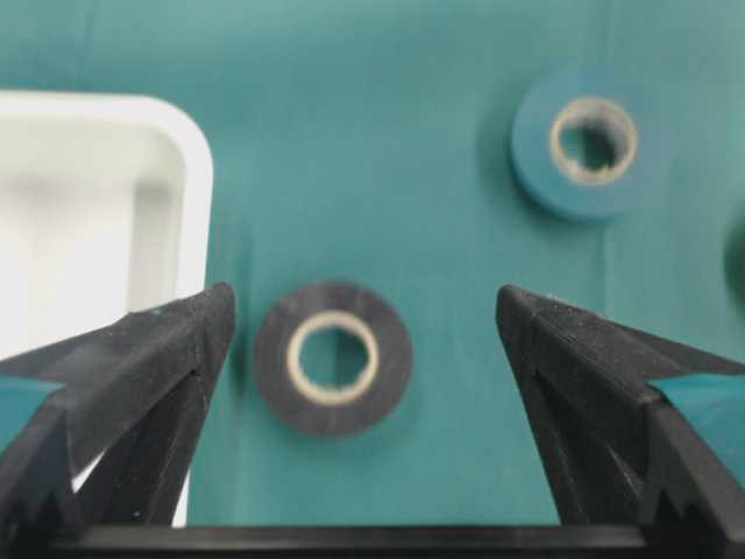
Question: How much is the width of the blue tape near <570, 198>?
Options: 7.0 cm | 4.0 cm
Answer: 7.0 cm

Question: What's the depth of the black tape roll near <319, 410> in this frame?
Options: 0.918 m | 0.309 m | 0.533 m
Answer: 0.309 m

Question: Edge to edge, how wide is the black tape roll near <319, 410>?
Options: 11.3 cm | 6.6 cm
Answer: 6.6 cm

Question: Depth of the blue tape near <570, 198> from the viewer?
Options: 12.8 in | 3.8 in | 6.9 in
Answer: 12.8 in

